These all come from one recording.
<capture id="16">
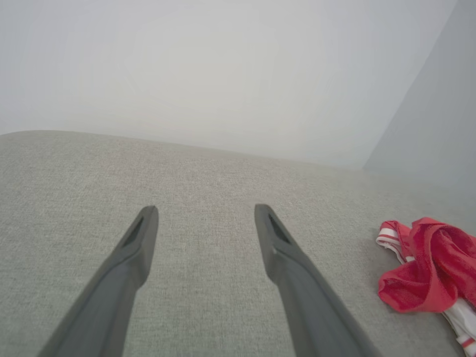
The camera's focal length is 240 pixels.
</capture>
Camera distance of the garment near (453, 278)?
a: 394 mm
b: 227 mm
b
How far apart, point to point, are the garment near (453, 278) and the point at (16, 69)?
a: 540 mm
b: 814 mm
b
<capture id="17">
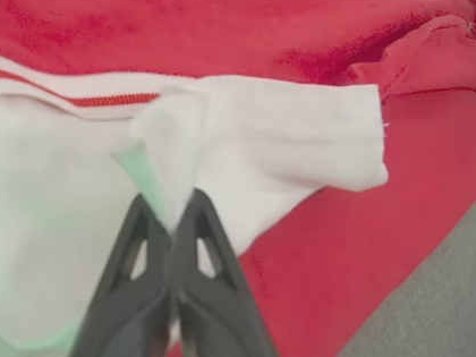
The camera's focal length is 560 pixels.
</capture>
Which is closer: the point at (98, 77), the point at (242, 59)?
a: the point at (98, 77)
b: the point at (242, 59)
a
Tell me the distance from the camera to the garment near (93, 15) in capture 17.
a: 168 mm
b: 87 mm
a
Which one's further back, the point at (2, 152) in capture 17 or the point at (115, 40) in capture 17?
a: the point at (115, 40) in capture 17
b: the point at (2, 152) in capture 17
a
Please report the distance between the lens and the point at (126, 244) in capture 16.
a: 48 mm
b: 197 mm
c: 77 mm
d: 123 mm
c
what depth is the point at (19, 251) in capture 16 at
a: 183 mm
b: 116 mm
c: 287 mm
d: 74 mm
a
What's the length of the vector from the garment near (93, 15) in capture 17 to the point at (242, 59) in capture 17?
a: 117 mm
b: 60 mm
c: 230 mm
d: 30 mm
b
